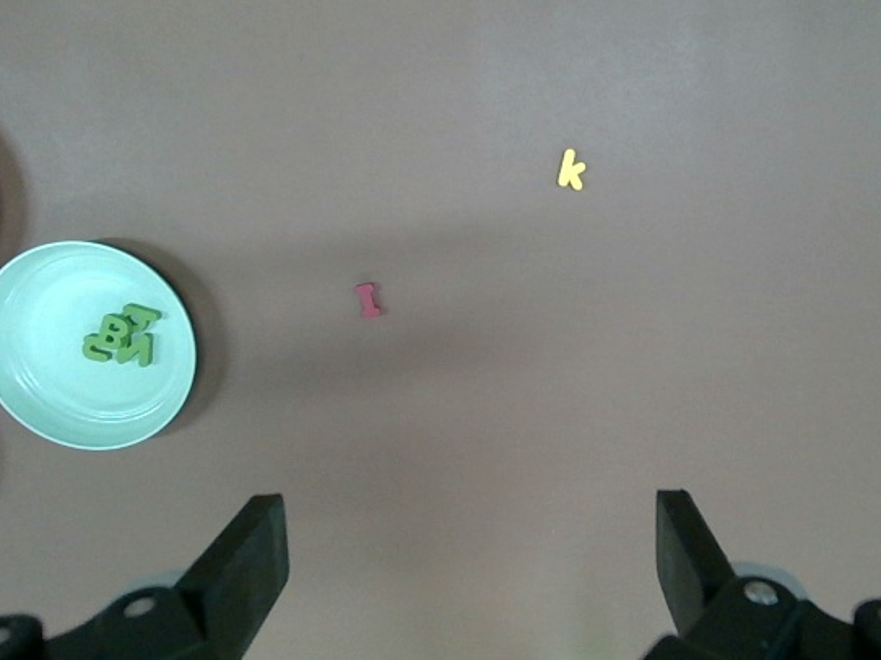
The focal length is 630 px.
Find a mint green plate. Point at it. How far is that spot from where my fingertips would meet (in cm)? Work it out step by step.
Where the fingertips would meet: pixel (472, 501), depth ≈ 16.4 cm
Mint green plate: pixel (52, 295), depth ≈ 57.9 cm
Forward = object depth − fingertip depth = 57.9 − 16.4 = 41.5 cm
Right of the fingertips ≈ -41.7 cm
Down from the fingertips ≈ -3.9 cm
Total distance = √(forward² + right² + down²) = √(41.5² + (-41.7)² + (-3.9)²) = 59.0 cm
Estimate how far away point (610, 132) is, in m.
0.56
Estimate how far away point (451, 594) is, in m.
0.65
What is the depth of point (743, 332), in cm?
59.8
